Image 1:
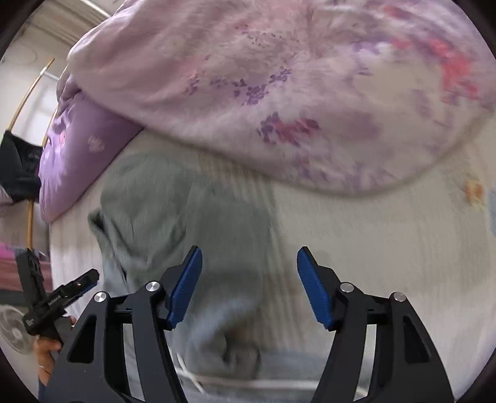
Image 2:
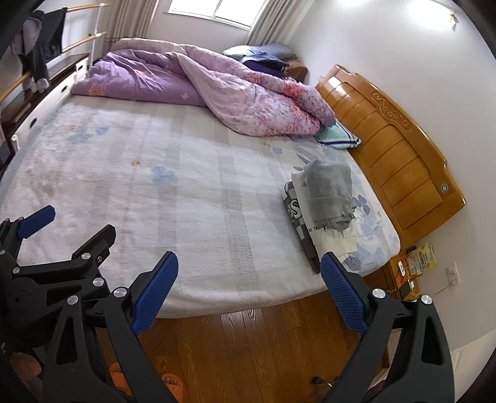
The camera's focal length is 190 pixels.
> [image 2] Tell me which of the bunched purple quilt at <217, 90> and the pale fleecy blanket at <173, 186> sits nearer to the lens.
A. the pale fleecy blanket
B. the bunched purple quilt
A.
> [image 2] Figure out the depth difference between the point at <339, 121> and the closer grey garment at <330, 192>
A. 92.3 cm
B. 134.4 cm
A.
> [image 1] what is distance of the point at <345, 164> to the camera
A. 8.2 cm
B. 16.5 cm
B.
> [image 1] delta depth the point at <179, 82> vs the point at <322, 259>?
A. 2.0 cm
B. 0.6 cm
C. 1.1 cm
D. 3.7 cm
D.
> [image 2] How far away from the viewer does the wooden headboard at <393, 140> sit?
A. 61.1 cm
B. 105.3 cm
B.
